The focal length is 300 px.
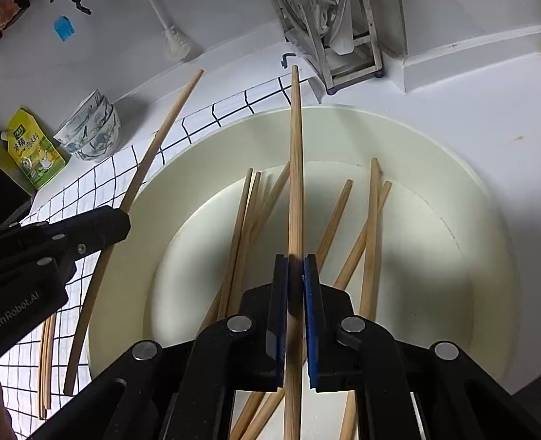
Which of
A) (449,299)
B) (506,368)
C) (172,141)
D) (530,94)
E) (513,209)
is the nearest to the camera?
(506,368)

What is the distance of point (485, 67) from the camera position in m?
0.280

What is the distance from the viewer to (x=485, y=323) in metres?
0.133

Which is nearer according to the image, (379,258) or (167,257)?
(379,258)

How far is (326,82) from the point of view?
33.0 cm

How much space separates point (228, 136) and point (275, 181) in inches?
2.30

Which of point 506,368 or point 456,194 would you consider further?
point 456,194

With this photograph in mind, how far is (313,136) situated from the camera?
0.790 ft

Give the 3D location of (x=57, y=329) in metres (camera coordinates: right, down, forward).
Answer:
(-0.288, 0.152, 0.308)

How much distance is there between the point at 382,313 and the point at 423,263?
4.4cm

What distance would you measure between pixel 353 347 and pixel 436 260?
0.142m

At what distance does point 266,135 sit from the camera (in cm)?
25.1

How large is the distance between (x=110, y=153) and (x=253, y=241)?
14.80 inches

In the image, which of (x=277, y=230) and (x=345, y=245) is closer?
(x=345, y=245)

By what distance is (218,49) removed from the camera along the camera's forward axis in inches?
18.51

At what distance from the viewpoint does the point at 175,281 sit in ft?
0.828

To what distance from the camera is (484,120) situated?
0.246 meters

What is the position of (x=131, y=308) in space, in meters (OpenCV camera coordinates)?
(-0.122, 0.079, 0.235)

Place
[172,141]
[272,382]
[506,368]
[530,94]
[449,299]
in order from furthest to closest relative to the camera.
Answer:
[172,141] → [530,94] → [449,299] → [506,368] → [272,382]

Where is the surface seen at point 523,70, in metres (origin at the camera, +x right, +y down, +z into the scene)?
(0.340, -0.196, 0.256)

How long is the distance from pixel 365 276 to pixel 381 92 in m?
0.241

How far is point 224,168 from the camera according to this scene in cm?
27.1

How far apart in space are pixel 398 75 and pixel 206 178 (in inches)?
9.73
